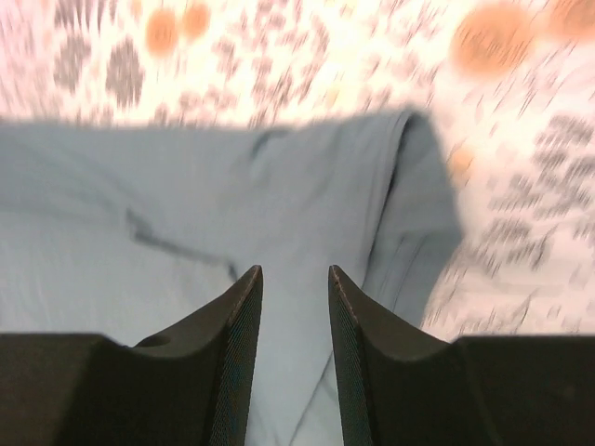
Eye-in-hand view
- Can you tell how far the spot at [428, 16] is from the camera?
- Around 211 mm
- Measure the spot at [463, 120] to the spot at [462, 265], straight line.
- Around 84 mm
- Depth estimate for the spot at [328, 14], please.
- Around 241 mm
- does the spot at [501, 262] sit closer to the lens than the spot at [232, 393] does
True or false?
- False
